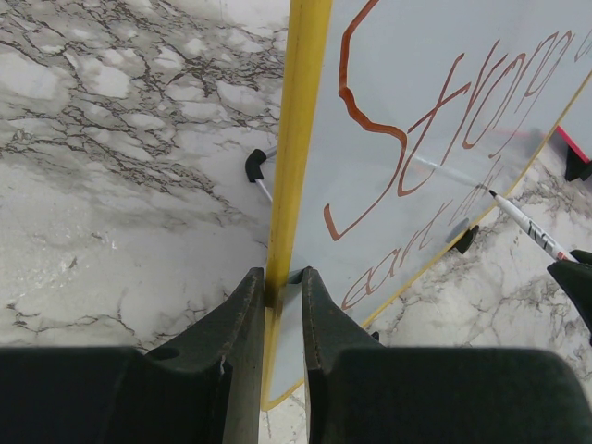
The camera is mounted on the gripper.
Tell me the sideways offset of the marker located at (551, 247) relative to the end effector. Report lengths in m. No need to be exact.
Around 0.19 metres right.
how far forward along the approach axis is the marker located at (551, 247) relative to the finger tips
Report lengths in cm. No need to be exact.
Still 9 centimetres.
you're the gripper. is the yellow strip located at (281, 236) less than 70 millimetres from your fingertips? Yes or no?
yes
